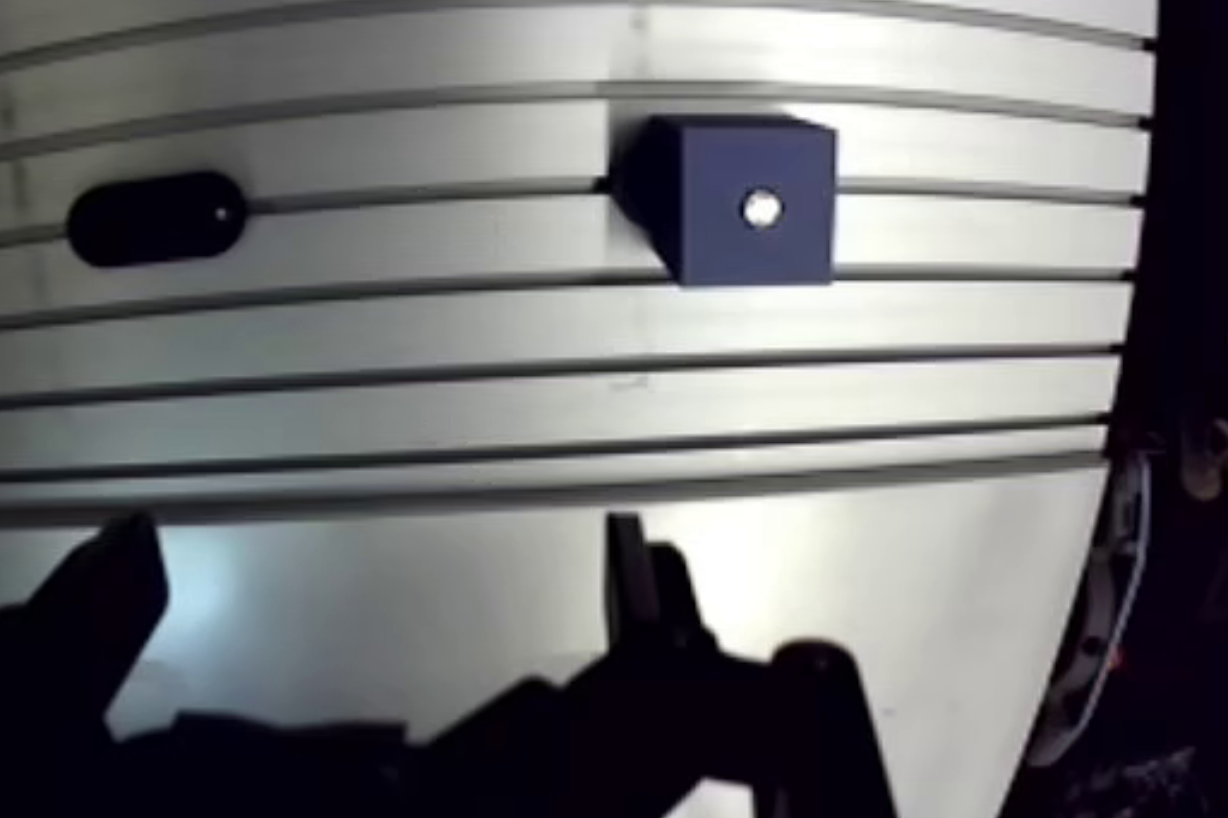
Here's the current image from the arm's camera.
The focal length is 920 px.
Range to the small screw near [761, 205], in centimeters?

around 39.9 centimeters

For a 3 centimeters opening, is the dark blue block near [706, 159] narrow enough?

no

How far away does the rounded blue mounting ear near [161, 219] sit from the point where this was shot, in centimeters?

around 44.4 centimeters

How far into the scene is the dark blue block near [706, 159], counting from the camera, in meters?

around 0.392 meters

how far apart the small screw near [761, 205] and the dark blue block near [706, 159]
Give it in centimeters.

around 3.3 centimeters

